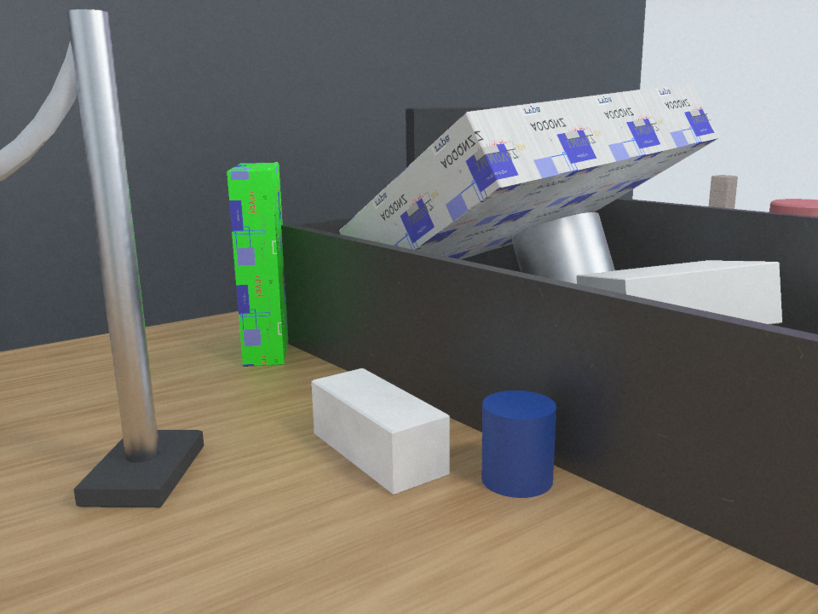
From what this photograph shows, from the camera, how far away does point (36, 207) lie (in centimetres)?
296.8

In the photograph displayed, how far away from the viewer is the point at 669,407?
1.278 ft

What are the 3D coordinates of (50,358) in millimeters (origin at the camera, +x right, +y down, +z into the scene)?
(-344, 50, 684)

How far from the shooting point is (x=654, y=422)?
1.307ft

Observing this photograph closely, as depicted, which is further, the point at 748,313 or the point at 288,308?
the point at 288,308

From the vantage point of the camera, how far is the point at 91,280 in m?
3.168

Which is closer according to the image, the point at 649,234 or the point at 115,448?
the point at 115,448

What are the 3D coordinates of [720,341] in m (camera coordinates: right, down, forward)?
(0.157, 0.017, 0.360)

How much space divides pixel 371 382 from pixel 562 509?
0.155 metres

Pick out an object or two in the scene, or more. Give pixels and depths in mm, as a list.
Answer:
- cylinder (518, 443): 416 mm
- block (382, 429): 428 mm

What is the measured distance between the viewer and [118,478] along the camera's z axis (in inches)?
16.72

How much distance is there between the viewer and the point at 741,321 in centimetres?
35.5

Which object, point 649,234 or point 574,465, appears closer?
point 574,465

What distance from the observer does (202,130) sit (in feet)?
11.010

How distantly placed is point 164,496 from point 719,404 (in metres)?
0.316

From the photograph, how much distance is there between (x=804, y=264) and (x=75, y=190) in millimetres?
3012

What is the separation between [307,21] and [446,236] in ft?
11.016

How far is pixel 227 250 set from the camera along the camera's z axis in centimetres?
355.6
